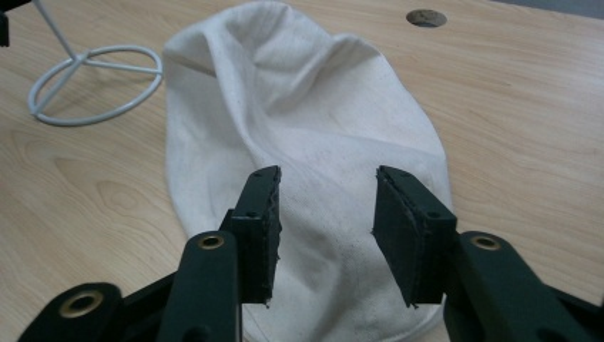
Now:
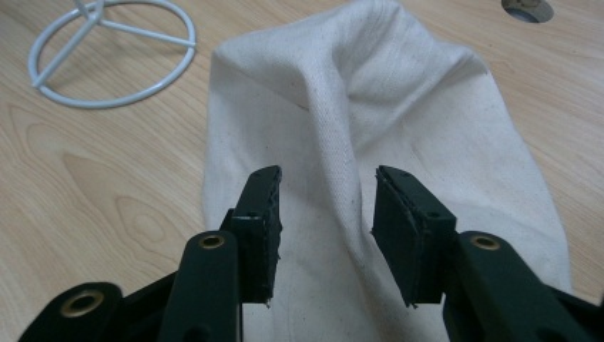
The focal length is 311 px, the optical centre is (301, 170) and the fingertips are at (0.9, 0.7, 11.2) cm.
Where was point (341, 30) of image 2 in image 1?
[234, 13]
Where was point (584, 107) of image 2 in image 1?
[473, 78]
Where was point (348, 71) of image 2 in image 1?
[250, 45]
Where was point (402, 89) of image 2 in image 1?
[298, 59]
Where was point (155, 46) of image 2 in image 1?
[130, 77]
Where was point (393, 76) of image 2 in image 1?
[290, 50]
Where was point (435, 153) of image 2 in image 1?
[346, 115]
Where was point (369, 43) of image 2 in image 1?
[266, 28]
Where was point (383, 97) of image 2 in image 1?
[285, 65]
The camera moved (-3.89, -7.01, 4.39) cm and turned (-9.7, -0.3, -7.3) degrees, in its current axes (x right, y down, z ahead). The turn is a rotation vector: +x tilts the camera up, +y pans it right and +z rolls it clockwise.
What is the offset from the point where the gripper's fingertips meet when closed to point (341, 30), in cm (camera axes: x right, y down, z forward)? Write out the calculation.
In image 1: (234, 13)
Lens distortion: small
With the camera's turn undone = (234, 13) rotated by (9.7, 0.3, 7.3) degrees = (255, -68)
Disparity in y = -68 - 30 = -98 px
Pixels from centre = -68 - 170 = -238 px
Depth = (focal length * move down - pixels from centre * move ahead) / disparity = (311 * (-7.01) - (-238) * 4.39) / (-98) = (-2180.11 - (-1044.82)) / (-98) = -1135.29 / (-98) = 11.6 cm
Right of the camera = (x - centre x) * depth / focal length = (341 - 301) * 11.6 / 311 = 1.5 cm
Down from the camera = (y - centre y) * depth / focal length = (30 - 170) * 11.6 / 311 = -5.2 cm
Offset = (right, down, depth) - fingertips = (1.5, -5.2, 11.6) - (0.9, 0.7, 11.2) = (0.6, -5.9, 0.4) cm
If I closed now, would that point be between the fingertips? no
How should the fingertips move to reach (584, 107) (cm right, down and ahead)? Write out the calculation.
In image 1: (473, 78)
Lens distortion: small
With the camera's turn undone = (473, 78) rotated by (9.7, 0.3, 7.3) degrees = (500, 42)
Disparity in x = 500 - 584 = -84 px
Pixels from centre = 500 - 301 = 199 px
Depth = (focal length * move right - pixels from centre * move ahead) / disparity = (311 * (-3.89) - 199 * 4.39) / (-84) = (-1209.79 - 873.61) / (-84) = -2083.4 / (-84) = 24.8 cm
Right of the camera ≈ 22.8 cm
Down from the camera ≈ -5.1 cm
Offset = (right, down, depth) - fingertips = (22.8, -5.1, 24.8) - (0.9, 0.7, 11.2) = (21.9, -5.8, 13.6) cm
If I closed now, would that point be between the fingertips? no
